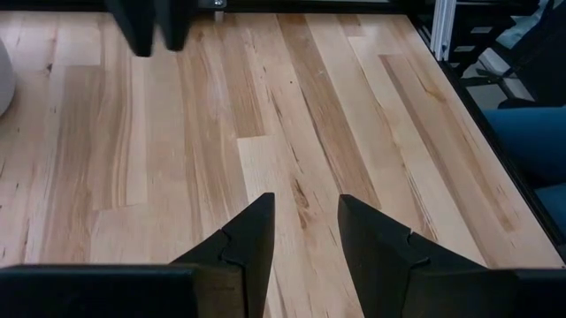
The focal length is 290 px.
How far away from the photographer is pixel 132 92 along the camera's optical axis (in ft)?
1.012

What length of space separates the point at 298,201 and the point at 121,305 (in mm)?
249

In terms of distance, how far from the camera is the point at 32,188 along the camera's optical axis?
0.244m

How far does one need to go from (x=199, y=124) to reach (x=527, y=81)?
2544 mm

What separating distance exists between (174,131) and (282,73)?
0.152m

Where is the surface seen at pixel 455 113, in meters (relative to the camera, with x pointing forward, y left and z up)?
(0.382, -0.228, 0.066)

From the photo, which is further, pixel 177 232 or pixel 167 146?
pixel 167 146

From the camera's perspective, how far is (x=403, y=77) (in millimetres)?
400

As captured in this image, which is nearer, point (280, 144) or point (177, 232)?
point (177, 232)

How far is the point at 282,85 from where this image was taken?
13.83 inches

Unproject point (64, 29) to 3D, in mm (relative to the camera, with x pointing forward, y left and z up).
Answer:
(335, 261, 157)

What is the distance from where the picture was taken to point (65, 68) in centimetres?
30.9

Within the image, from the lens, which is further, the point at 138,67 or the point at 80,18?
the point at 80,18

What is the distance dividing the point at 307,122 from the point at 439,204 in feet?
0.560

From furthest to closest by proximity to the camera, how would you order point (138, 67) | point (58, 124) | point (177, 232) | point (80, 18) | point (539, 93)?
1. point (539, 93)
2. point (80, 18)
3. point (138, 67)
4. point (58, 124)
5. point (177, 232)

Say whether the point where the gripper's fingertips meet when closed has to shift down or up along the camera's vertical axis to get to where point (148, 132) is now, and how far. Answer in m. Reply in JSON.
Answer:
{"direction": "up", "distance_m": 0.050}

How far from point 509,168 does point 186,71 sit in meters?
0.412

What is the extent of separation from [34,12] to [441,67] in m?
0.542

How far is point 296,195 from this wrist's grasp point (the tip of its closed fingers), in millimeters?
175

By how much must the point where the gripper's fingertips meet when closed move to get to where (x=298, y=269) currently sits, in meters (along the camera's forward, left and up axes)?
(0.141, -0.001, -0.075)

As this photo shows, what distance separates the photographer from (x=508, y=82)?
2030mm

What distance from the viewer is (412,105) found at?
375 mm

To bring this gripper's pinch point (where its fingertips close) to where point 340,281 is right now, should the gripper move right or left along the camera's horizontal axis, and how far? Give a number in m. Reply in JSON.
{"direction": "right", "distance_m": 0.039}

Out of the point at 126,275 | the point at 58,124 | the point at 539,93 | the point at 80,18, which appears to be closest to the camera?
the point at 126,275

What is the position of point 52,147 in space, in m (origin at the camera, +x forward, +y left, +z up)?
(0.264, 0.217, 0.013)

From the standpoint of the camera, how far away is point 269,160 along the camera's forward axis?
29.8cm

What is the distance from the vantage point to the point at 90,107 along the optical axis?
291mm
